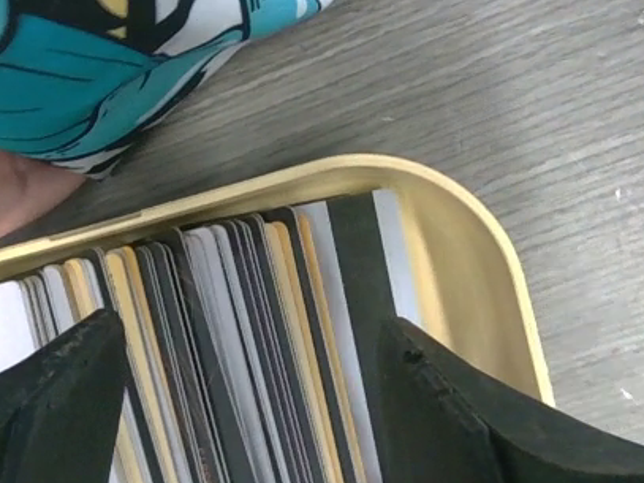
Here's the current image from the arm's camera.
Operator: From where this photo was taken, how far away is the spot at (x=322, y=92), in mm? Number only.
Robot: 200
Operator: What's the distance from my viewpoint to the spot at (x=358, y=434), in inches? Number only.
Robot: 7.4
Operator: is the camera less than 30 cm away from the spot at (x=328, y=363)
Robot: yes
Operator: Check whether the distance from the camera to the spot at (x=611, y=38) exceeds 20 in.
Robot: no
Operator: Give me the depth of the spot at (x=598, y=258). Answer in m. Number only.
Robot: 0.196
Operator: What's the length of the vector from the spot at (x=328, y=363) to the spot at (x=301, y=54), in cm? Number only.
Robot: 8.9
